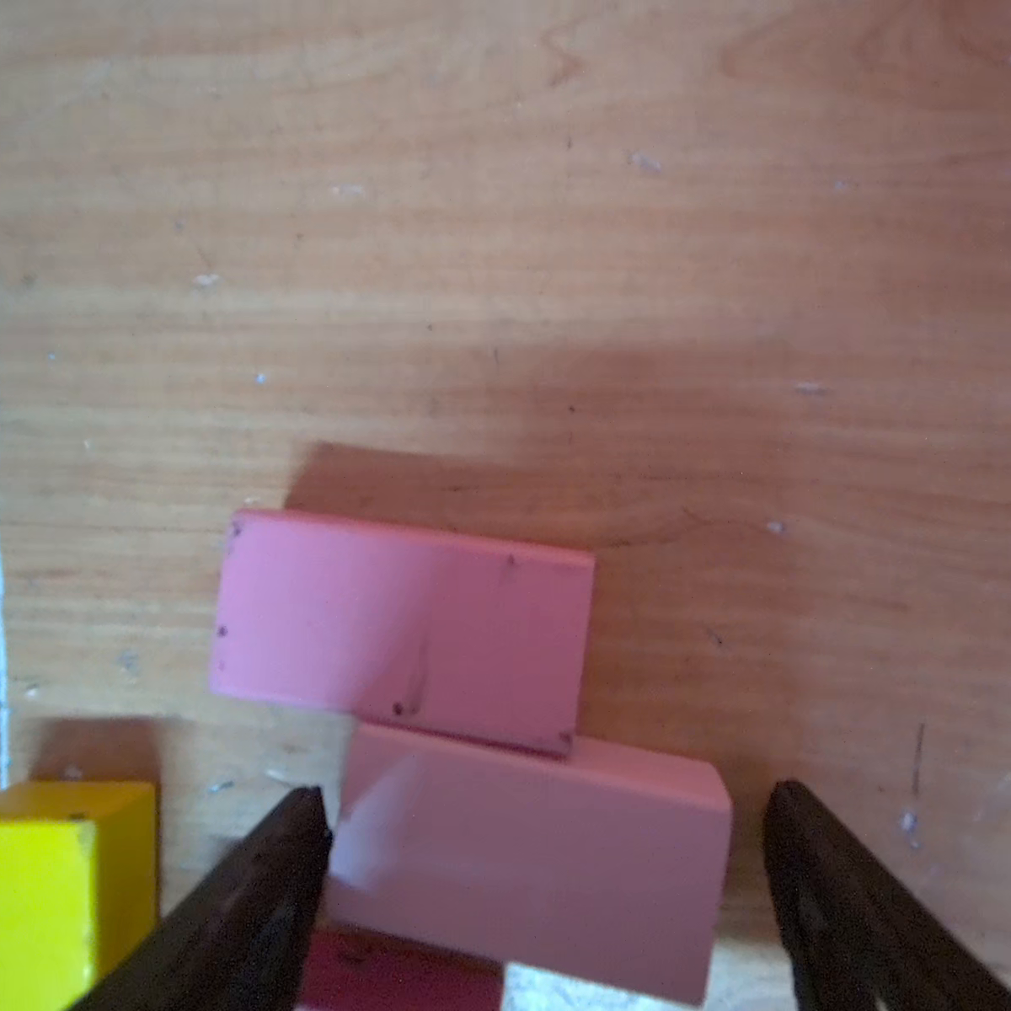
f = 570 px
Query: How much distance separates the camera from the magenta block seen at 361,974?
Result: I'd estimate 95 millimeters.
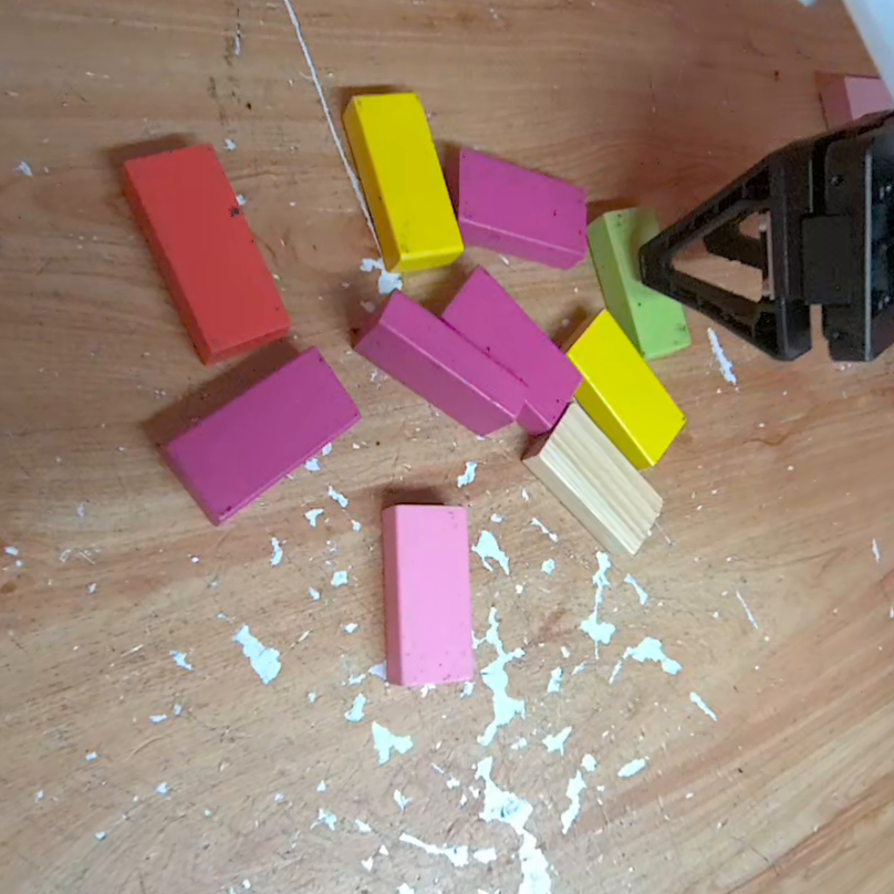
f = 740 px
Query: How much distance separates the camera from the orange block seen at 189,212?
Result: I'd estimate 237 millimeters.
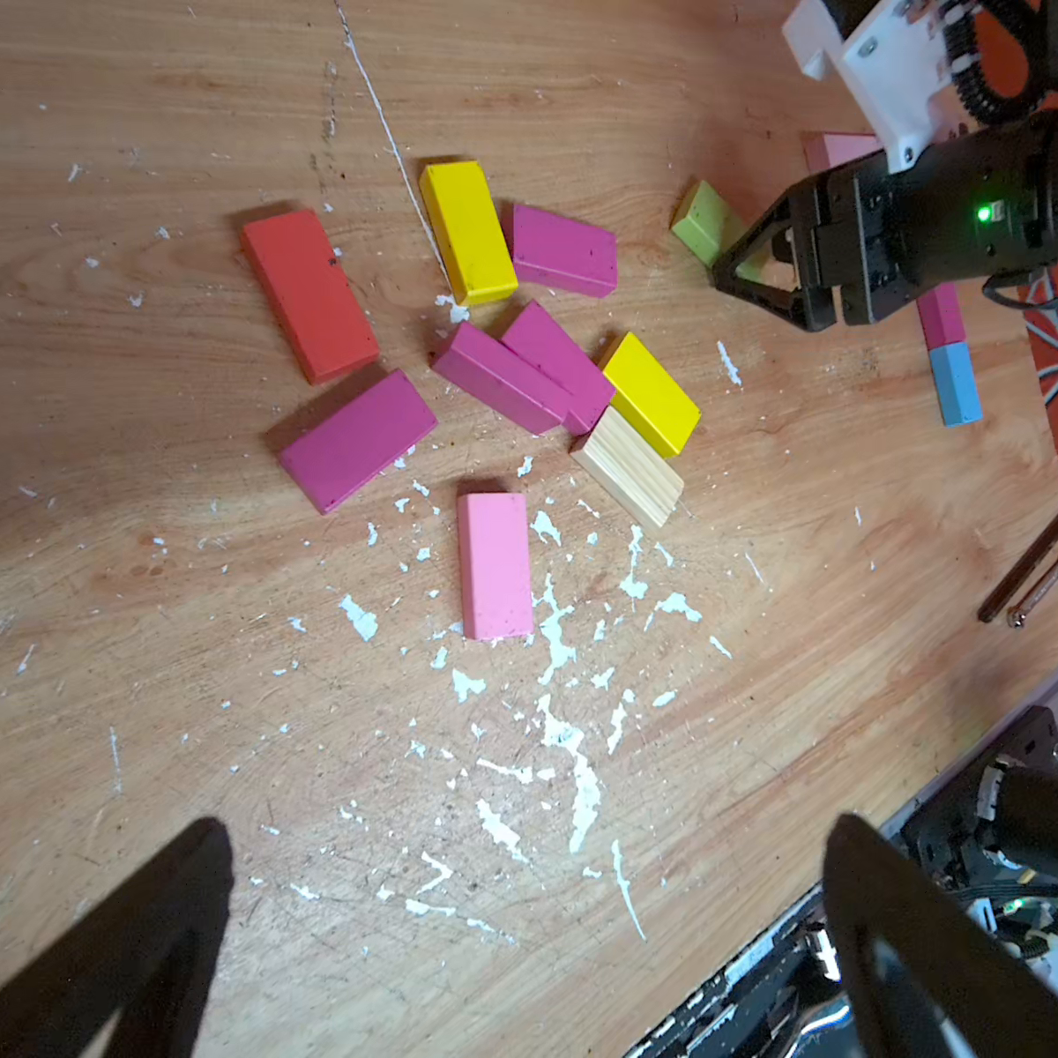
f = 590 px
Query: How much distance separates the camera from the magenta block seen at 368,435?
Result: I'd estimate 241 millimeters.
